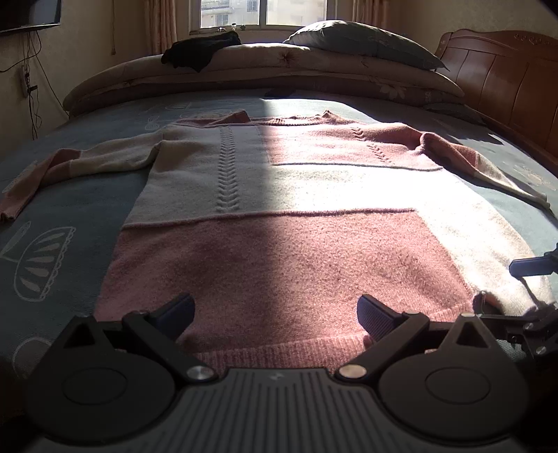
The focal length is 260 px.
1. Depth of the surface at (188,113) from the viewer?
1. 57.4 cm 2. 30.7 cm
1
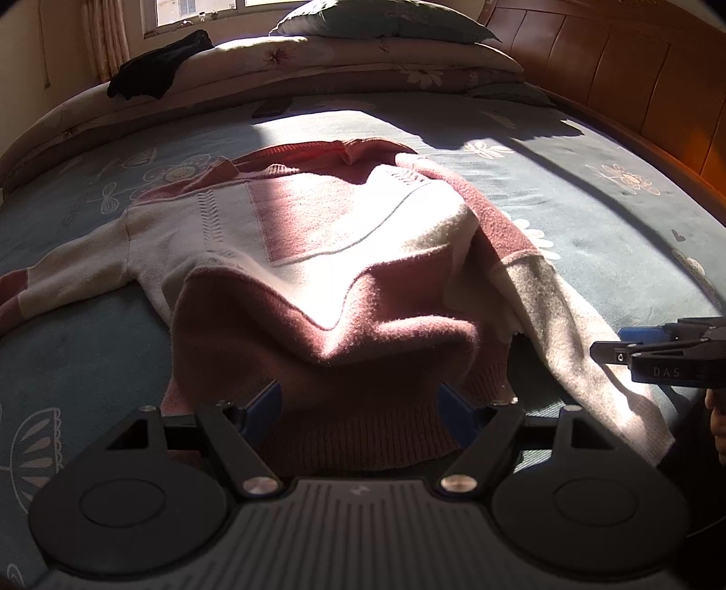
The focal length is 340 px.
2. Depth of the surface at (458,287) from the viewer?
1. 25.2 cm 2. 15.8 cm
1
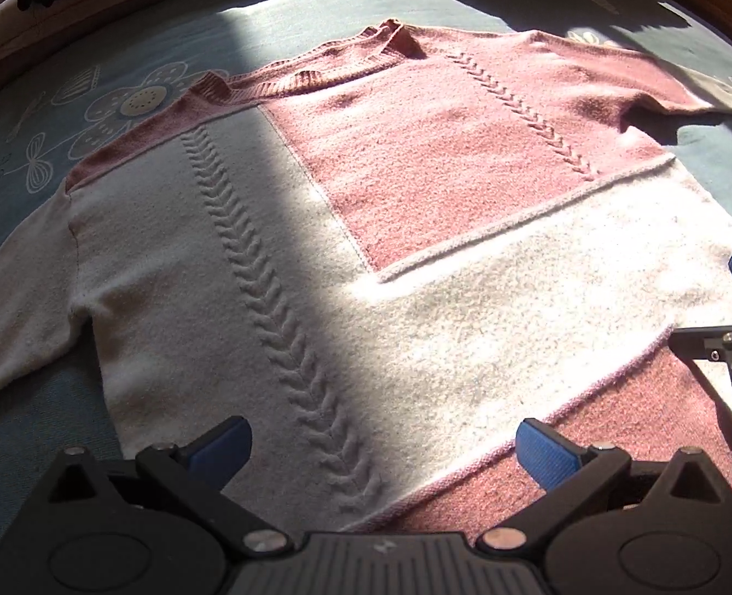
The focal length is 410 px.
3. Depth of the surface at (624,409) from the viewer?
1. 1.6 cm 2. 7.7 cm 3. 16.7 cm 4. 3.5 cm
3
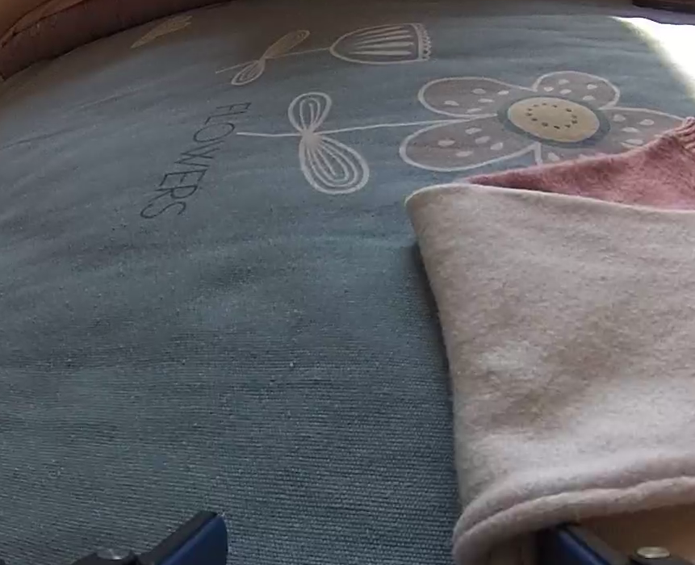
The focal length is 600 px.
4. Depth of the surface at (363,307) from the viewer?
1. 5.6 cm 2. 11.3 cm 3. 22.9 cm 4. 2.7 cm
3
